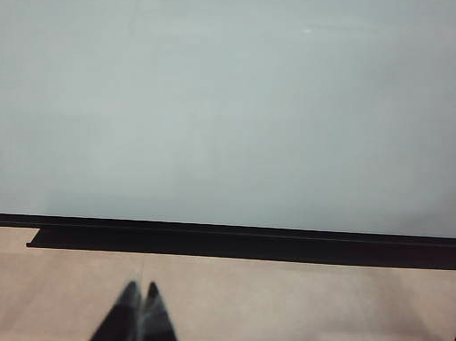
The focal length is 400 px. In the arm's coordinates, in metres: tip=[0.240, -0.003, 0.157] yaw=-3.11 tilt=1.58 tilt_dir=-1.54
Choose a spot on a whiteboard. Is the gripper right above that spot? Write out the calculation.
Whiteboard: at (173, 66)
Spot straight below the gripper: below the picture
Offset right in the picture: about 0.000 m
Offset up in the picture: about 0.439 m
Picture right, in the arm's axes = (cos(yaw), sin(yaw)) = (cos(-3.11), sin(-3.11)) = (-1.000, -0.032)
Picture up, in the arm's axes = (-sin(yaw), cos(yaw)) = (0.032, -1.000)
Move = offset right * picture right + offset up * picture up = 0.000 * (-1.000, -0.032) + 0.439 * (0.032, -1.000) = (0.014, -0.439) m
Goal = tip + move = (0.240, -0.003) + (0.014, -0.439) = (0.254, -0.442) m
Distance to move = sqrt(0.014^2 + (-0.439)^2) = 0.439 m
Lined up (within 0.02 m)? 0.439 >= 0.02, so no
